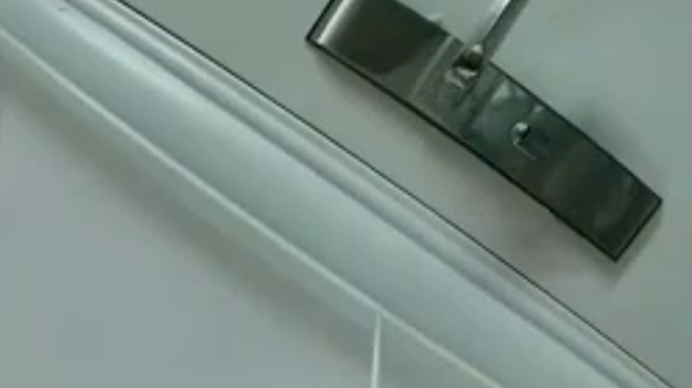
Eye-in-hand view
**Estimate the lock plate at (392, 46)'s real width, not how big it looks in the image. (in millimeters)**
65

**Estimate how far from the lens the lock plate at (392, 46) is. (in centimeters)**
31.9

